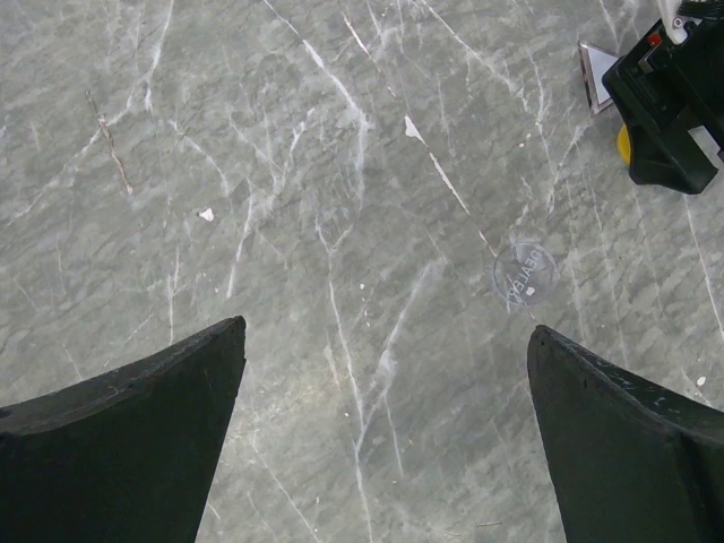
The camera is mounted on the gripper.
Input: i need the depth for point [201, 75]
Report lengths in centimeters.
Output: ~42.7 cm
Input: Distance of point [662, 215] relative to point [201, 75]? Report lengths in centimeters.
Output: ~39.8 cm
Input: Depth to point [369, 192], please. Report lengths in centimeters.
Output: ~39.3 cm
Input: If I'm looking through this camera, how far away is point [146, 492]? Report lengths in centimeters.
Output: ~9.5 cm
